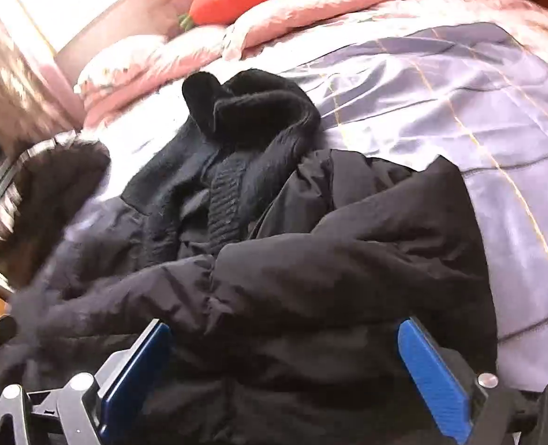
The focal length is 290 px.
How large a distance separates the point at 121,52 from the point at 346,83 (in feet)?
3.174

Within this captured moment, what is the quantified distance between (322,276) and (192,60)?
3.352 feet

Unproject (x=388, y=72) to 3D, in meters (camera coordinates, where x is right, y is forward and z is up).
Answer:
(0.207, 0.452, 0.282)

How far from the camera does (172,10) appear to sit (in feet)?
3.229

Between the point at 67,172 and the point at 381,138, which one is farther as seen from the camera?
the point at 67,172

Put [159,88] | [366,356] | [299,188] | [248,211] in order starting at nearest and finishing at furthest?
1. [366,356]
2. [299,188]
3. [248,211]
4. [159,88]

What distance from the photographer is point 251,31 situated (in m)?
0.767

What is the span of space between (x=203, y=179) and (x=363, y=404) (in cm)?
32.4

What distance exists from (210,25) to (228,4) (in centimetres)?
12.3

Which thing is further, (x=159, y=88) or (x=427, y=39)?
(x=159, y=88)

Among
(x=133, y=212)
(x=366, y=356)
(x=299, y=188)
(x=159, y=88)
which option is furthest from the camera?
(x=159, y=88)

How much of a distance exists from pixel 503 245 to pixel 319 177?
19.4 cm

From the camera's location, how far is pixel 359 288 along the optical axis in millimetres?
135

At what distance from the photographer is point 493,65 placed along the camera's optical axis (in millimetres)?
378

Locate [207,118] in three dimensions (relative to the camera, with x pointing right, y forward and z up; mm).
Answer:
(-108, 438, 169)

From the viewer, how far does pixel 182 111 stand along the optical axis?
2.269 feet

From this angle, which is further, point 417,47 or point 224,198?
point 417,47

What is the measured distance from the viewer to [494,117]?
12.13 inches

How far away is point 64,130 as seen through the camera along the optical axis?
1241mm

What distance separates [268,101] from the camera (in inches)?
15.34

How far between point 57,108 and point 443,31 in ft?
5.706

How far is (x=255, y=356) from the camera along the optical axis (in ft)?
0.459

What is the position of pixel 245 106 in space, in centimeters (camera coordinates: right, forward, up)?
(-4.2, 39.3, 16.7)
